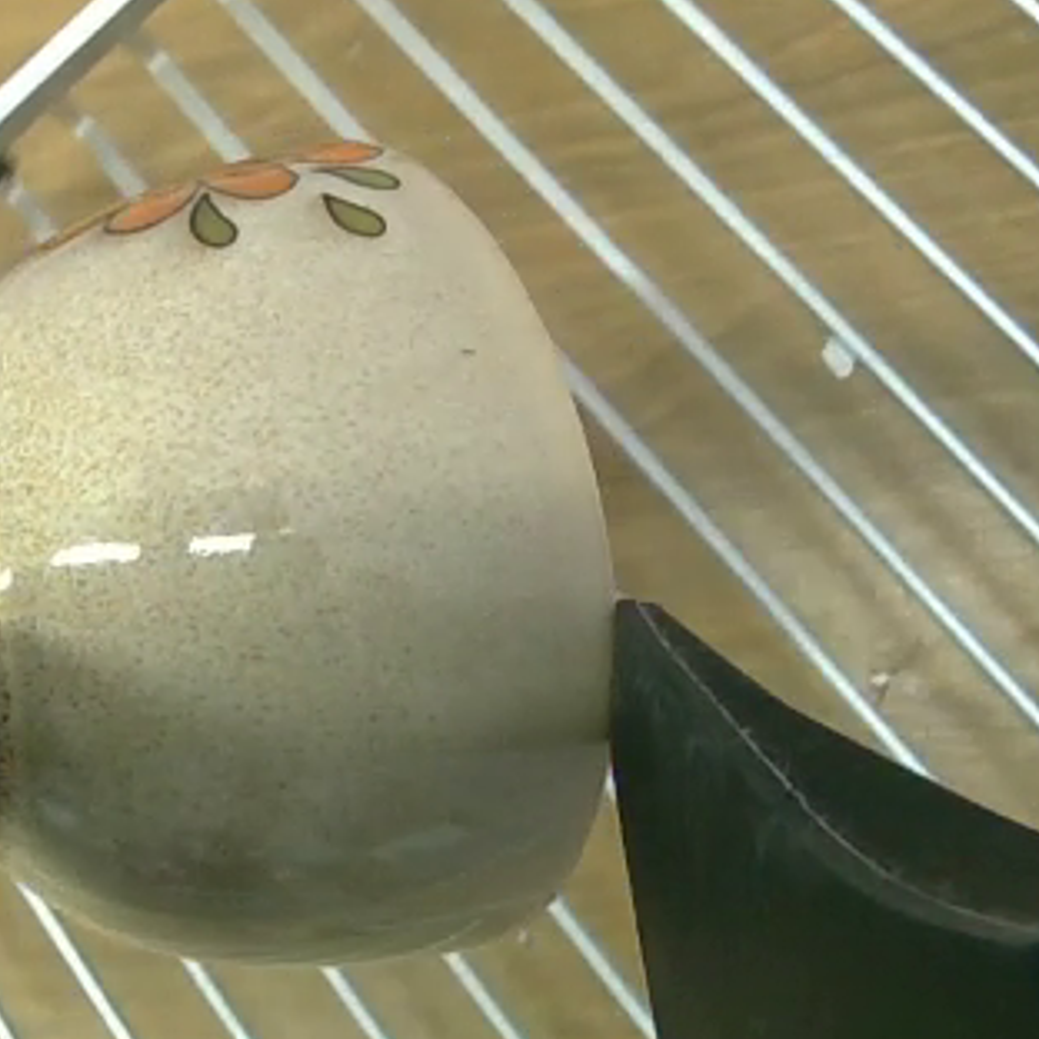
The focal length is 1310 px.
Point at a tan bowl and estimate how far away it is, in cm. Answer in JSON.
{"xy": [244, 474], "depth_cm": 13.5}
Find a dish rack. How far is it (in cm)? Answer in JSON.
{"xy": [977, 324], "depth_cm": 29.6}
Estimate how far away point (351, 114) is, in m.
0.35
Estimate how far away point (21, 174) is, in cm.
37.4
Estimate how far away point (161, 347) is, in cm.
14.4
